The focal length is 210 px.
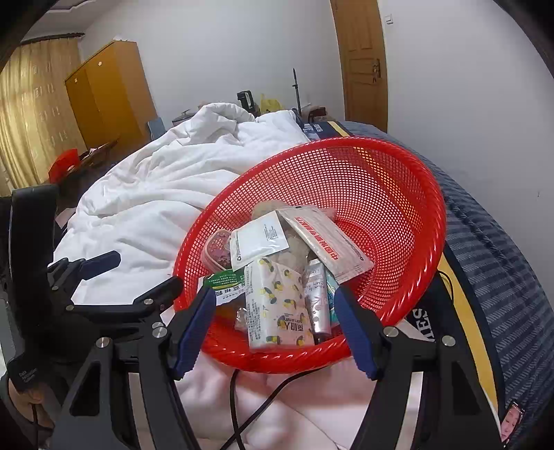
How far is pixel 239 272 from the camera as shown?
0.26m

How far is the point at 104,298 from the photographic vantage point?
21.4cm

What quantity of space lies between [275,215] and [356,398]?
9.80 inches

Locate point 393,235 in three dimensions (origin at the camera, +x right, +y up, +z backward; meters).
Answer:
(0.148, -0.003, -0.240)

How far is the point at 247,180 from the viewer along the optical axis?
0.34 metres

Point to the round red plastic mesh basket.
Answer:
(398, 214)

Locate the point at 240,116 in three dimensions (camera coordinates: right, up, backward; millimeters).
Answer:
(-151, 491, -800)

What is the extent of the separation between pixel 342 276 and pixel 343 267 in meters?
0.01

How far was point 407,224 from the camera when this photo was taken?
0.22 metres

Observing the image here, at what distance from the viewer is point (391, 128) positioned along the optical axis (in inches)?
56.26

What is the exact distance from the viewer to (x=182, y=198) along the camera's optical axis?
401 millimetres

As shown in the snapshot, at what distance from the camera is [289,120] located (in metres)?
0.85

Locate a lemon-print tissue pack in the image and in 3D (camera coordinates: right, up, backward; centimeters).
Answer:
(273, 305), at (-0.2, -5.1, -14.3)

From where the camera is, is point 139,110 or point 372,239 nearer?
point 372,239

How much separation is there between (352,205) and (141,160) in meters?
0.77

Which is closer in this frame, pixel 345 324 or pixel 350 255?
pixel 345 324

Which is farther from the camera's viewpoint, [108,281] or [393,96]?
[393,96]

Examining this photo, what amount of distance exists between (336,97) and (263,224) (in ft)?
8.31

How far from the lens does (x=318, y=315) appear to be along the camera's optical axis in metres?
0.18
